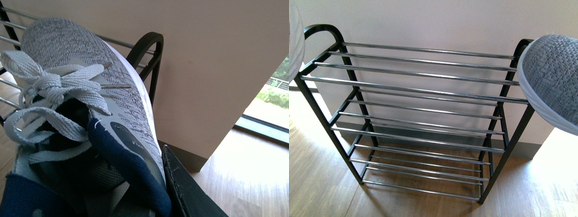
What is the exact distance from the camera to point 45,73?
0.10 m

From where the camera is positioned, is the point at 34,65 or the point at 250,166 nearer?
the point at 34,65

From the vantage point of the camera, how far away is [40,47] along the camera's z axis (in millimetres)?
141

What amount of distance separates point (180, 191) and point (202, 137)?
572 millimetres

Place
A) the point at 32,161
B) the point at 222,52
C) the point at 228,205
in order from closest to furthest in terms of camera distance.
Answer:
the point at 32,161
the point at 222,52
the point at 228,205

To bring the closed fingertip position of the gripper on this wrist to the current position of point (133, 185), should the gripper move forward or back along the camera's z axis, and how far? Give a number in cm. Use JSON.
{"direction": "back", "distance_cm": 3.8}

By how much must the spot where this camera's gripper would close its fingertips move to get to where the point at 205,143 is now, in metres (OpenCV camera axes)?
(0.201, 0.089, 0.516)

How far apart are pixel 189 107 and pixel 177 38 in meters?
0.21

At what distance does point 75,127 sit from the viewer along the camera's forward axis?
8.3cm

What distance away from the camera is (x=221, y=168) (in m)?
0.78

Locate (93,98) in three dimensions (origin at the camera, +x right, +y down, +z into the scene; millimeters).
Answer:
(-24, -6, 86)

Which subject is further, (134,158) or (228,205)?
(228,205)

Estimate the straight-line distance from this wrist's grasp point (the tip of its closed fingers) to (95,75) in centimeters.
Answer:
6.1

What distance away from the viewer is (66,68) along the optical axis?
109 millimetres

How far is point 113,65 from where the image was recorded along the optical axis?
0.13m

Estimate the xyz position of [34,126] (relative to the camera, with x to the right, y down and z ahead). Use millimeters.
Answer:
(-53, 8, 86)

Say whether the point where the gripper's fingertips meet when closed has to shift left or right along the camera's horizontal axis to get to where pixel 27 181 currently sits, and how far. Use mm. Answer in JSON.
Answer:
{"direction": "left", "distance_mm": 60}

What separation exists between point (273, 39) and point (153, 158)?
1.311 ft

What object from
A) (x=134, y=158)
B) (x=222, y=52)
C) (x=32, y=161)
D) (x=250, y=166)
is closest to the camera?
(x=134, y=158)

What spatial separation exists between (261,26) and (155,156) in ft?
1.26

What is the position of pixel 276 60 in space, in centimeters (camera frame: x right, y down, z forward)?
(27.5, -10.5, 37.2)

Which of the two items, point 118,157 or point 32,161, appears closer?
point 118,157

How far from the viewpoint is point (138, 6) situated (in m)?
0.40

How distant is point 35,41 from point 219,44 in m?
0.36

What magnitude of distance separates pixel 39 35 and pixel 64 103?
9.2cm

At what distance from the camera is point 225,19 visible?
1.160 feet

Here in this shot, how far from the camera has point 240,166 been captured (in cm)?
79.8
